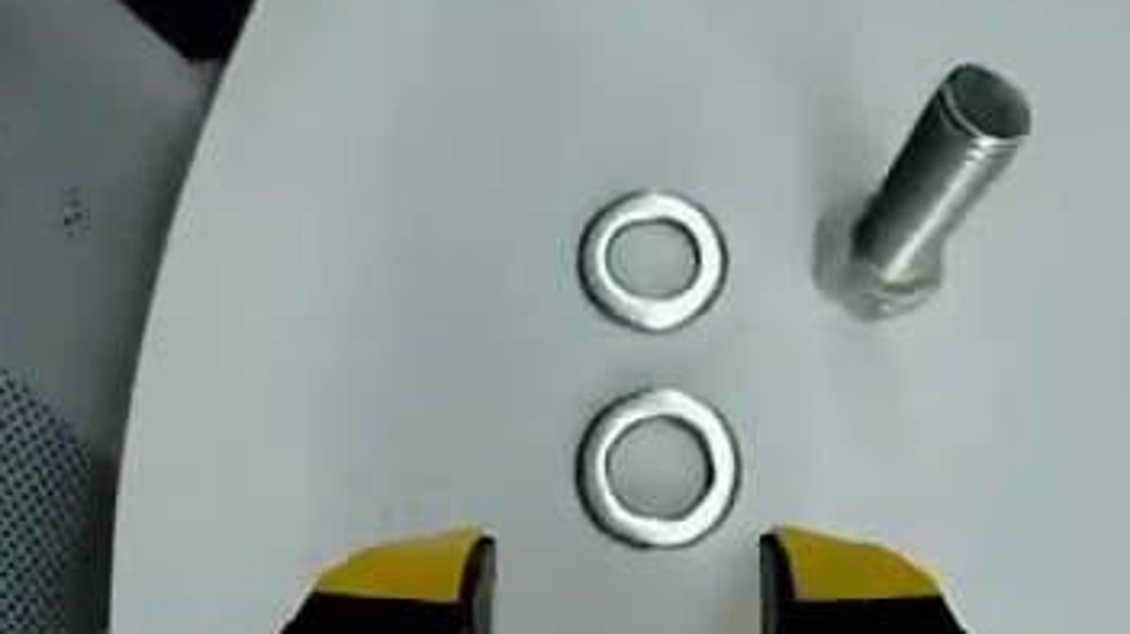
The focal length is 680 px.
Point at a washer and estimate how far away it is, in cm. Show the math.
Position in the image: (677, 407)
Endpoints: (581, 468), (738, 468)
Span in pixels = 738 − 581 = 157 px
True span ≈ 3.5 cm
Depth = focal length × true span / span in pixels = 680 × 3.5 / 157 = 15.2 cm
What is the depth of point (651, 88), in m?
0.193
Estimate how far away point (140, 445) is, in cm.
14.6
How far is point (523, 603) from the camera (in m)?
0.130
